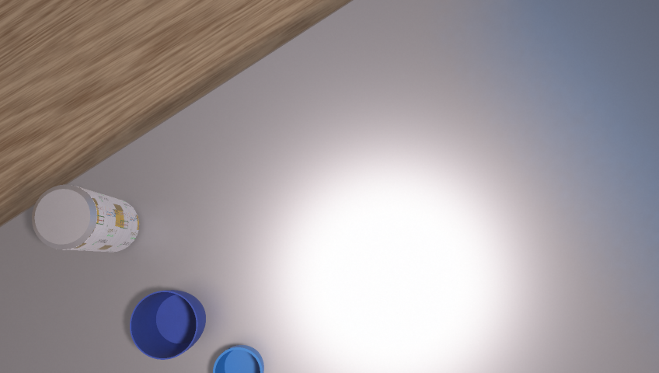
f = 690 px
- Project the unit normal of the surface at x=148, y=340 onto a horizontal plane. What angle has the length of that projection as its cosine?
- About 3°
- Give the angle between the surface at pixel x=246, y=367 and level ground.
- About 0°
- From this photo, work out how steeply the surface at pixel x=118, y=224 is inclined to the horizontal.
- About 90°
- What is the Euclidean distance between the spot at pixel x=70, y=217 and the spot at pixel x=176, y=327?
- About 18 cm
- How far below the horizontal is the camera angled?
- About 84°
